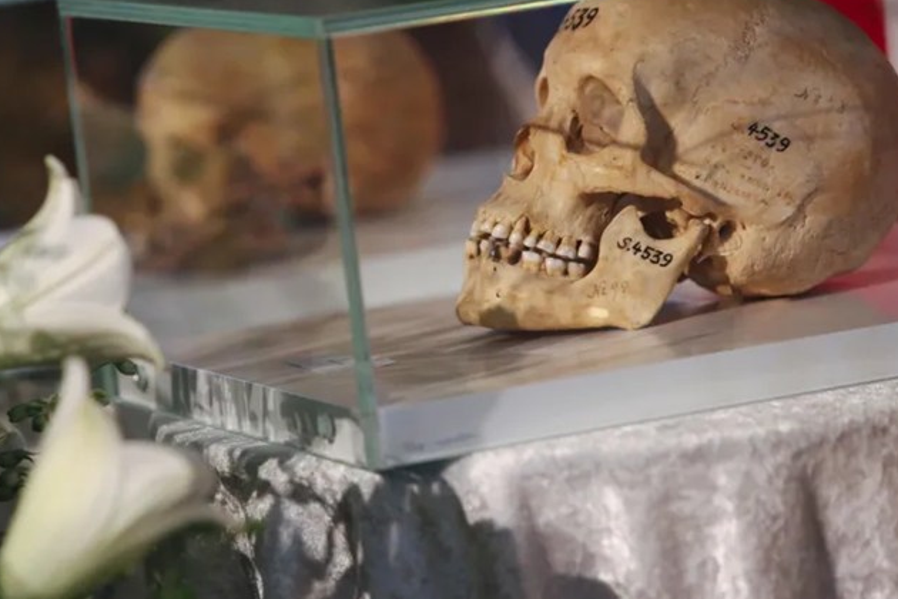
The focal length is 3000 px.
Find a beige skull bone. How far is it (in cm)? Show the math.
Pixel: (692, 159)
Edges: (469, 257), (893, 69)
Size in pixels = sqrt((893 - 469)^2 + (257 - 69)^2) = 464 px
Physical size: about 19.2 cm
Depth = focal length * physical size / size in pixels = 3000 * 19.2 / 464 = 124.1 cm
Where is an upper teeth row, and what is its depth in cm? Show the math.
Pixel: (535, 240)
Edges: (471, 226), (596, 253)
Size in pixels = sqrt((596 - 471)^2 + (253 - 226)^2) = 128 px
Physical size: about 5.4 cm
Depth = focal length * physical size / size in pixels = 3000 * 5.4 / 128 = 126.6 cm
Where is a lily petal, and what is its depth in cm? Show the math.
Pixel: (90, 333)
Edges: (26, 320), (161, 351)
Size in pixels = sqrt((161 - 26)^2 + (351 - 320)^2) = 139 px
Physical size: about 5.0 cm
Depth = focal length * physical size / size in pixels = 3000 * 5.0 / 139 = 107.9 cm
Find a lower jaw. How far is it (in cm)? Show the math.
Pixel: (582, 295)
Edges: (456, 313), (699, 247)
Size in pixels = sqrt((699 - 456)^2 + (313 - 247)^2) = 252 px
Physical size: about 10.4 cm
Depth = focal length * physical size / size in pixels = 3000 * 10.4 / 252 = 123.8 cm
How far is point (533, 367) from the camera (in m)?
1.197
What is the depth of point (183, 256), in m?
1.448
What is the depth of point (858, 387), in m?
1.211
